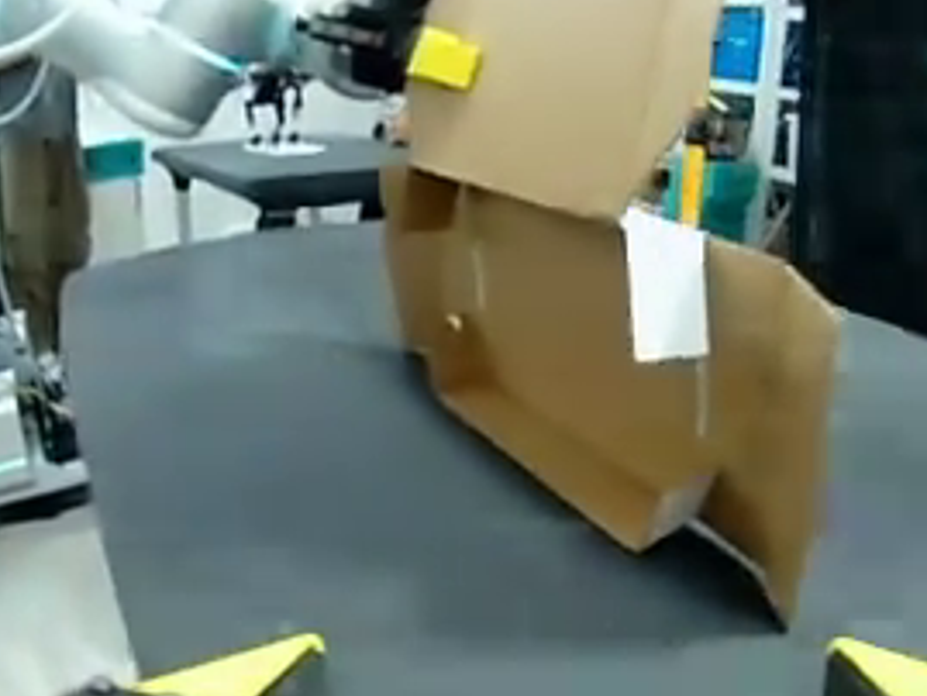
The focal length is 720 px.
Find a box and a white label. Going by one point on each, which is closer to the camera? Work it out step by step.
Box: pixel (570, 370), depth ≈ 38.4 cm
White label: pixel (663, 284), depth ≈ 25.5 cm
Comparison: 25.5 < 38.4
Closer to the camera: white label
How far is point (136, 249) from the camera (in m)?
2.511
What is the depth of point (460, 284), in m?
0.442
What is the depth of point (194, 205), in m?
2.578
